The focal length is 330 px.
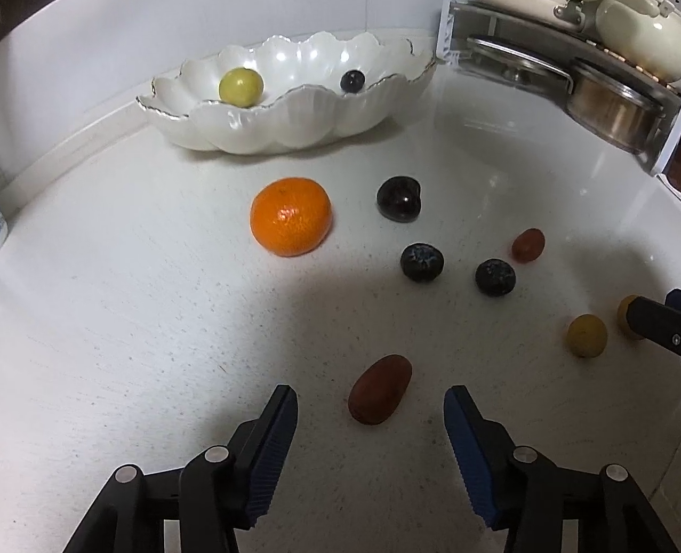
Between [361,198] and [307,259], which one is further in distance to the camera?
[361,198]

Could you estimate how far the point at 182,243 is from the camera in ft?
0.648

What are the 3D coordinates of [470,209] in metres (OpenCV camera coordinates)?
(0.087, -0.047, 0.207)

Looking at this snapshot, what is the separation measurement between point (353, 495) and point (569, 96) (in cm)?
54.5

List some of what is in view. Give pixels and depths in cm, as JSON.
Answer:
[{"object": "dark plum", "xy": [352, 80], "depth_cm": 31.3}, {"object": "white scalloped bowl", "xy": [278, 122], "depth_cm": 19.8}, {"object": "reddish-brown date", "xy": [381, 388], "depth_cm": 12.1}, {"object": "green apple", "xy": [239, 86], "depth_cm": 29.1}]

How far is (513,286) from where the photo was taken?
15.4cm

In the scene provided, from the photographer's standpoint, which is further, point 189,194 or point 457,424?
point 189,194

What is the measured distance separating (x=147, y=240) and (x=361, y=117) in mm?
176

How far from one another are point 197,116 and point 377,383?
0.195m

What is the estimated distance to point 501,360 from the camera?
0.137 m

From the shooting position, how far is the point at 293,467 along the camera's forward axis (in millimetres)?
113

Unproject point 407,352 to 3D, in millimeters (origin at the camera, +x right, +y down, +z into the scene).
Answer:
(30, 34, 143)

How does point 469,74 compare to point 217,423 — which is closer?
point 217,423

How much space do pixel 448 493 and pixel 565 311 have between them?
11.9 cm

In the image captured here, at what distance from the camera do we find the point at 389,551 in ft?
0.293

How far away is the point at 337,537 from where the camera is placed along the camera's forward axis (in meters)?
0.094

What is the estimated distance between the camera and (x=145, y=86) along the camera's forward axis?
0.326m

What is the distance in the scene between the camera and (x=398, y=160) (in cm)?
24.6
